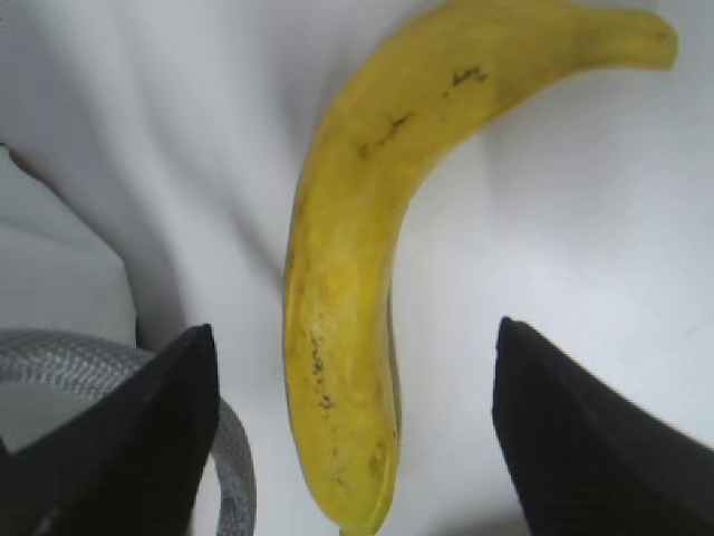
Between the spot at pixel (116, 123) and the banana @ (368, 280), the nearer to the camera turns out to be the banana @ (368, 280).
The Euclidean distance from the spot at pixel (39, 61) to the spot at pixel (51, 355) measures 13.8 cm.
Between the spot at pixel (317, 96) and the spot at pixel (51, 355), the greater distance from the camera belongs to the spot at pixel (317, 96).
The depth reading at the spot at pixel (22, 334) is 13.8 cm.
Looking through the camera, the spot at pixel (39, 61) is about 21.7 cm away.
